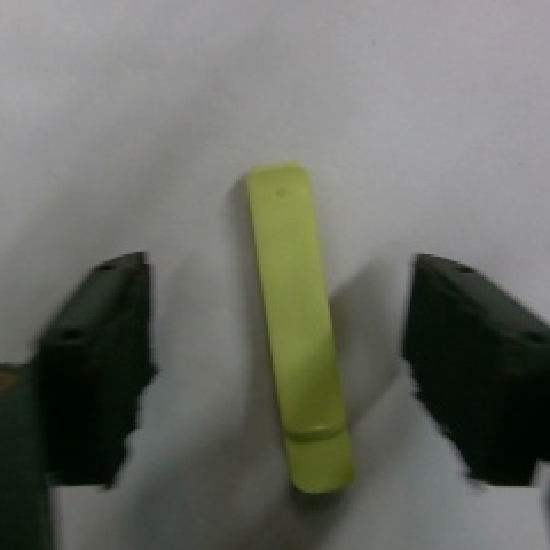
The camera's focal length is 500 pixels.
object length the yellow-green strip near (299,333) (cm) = 7
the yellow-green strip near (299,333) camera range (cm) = 10
